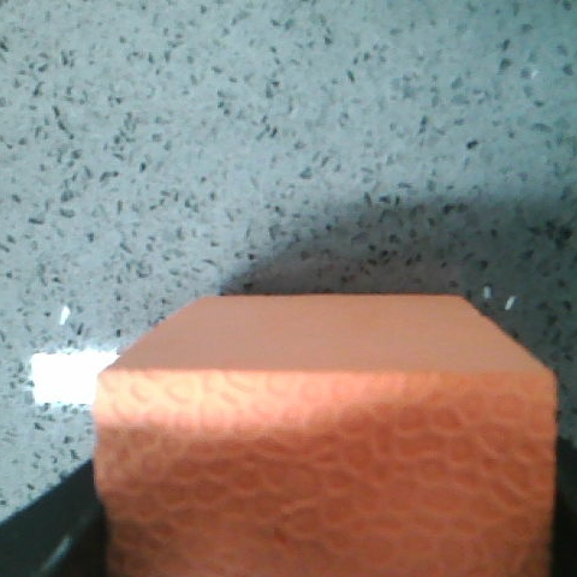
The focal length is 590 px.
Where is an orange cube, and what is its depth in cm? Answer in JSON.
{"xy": [328, 439], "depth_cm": 7.4}
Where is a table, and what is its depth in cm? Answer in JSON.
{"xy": [238, 144], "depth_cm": 13.5}
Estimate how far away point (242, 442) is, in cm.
7.4
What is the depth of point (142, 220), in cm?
13.9
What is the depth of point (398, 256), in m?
0.135
